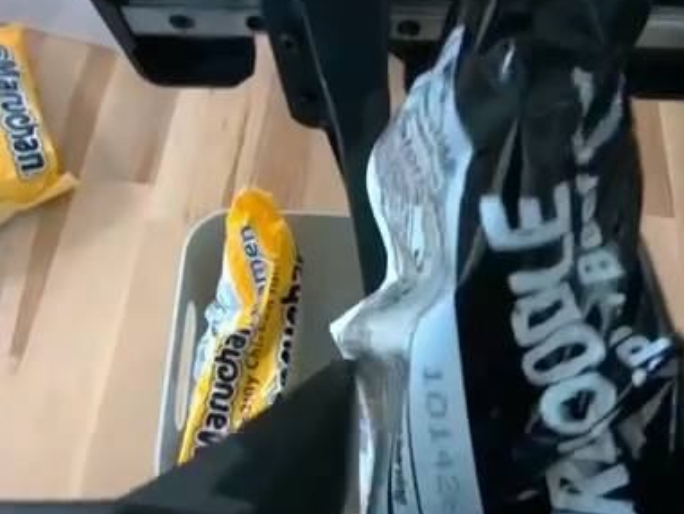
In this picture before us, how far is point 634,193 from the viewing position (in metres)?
0.064

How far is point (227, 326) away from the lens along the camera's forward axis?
0.233 meters

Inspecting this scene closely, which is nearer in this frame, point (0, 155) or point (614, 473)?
point (614, 473)

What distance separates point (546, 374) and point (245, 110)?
0.372 metres

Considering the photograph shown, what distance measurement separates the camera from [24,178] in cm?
34.3

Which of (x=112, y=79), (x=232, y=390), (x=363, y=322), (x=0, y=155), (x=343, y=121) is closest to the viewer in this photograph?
(x=363, y=322)

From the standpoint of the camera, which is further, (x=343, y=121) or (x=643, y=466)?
(x=343, y=121)

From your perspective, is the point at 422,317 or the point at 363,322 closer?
the point at 422,317

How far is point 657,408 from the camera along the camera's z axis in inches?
2.40

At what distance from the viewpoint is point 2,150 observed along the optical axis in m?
0.341

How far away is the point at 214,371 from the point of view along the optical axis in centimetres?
22.4

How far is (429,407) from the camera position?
0.218ft

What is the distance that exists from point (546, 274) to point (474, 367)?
0.044ft

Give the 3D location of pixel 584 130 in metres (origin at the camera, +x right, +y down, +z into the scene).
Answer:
(0.027, -0.014, 0.063)

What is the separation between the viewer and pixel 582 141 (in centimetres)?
6.3

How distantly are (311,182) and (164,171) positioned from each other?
3.56 inches

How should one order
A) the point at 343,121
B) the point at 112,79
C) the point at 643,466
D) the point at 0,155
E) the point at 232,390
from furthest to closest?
the point at 112,79 > the point at 0,155 > the point at 232,390 > the point at 343,121 > the point at 643,466

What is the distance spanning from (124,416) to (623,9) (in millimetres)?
295

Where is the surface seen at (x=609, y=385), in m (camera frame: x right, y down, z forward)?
(0.030, 0.014, 0.061)

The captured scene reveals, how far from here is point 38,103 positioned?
0.369 metres

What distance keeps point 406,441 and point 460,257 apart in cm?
2.3

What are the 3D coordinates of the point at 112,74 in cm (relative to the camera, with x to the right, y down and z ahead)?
(-14.9, -11.9, 41.1)

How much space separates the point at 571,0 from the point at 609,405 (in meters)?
0.048
